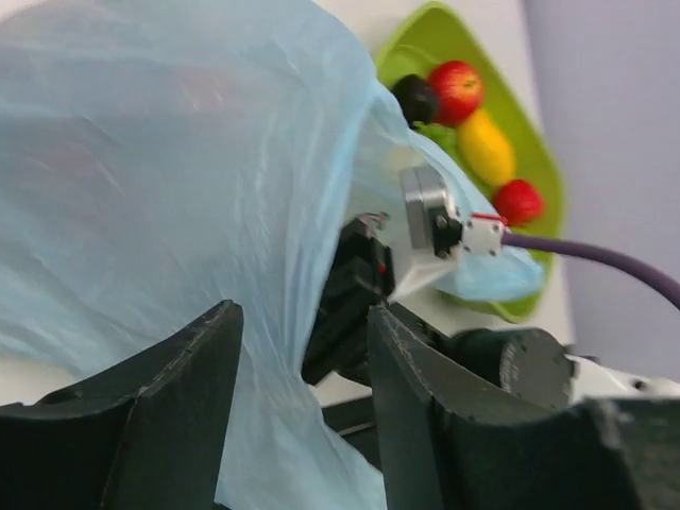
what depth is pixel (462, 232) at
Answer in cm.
24.5 centimeters.
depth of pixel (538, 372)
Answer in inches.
9.8 inches.
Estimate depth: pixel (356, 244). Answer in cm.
28.4 centimeters.
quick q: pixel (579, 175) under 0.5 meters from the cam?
Nope.
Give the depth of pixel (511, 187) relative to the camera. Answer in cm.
65.0 centimeters.
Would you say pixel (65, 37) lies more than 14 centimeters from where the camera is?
Yep.
